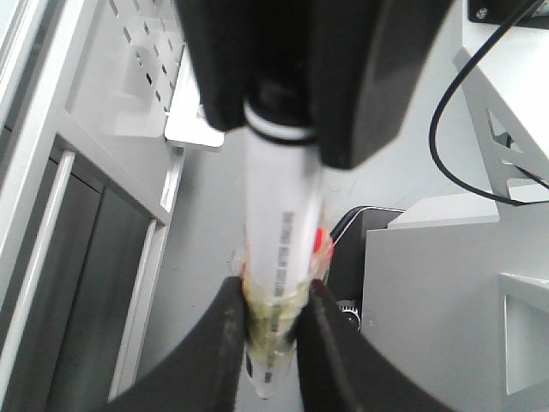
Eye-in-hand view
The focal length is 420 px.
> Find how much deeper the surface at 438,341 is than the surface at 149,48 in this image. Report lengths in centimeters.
approx. 9cm
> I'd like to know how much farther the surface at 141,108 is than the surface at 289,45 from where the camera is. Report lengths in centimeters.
approx. 44cm
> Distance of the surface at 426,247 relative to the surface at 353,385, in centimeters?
approx. 62cm
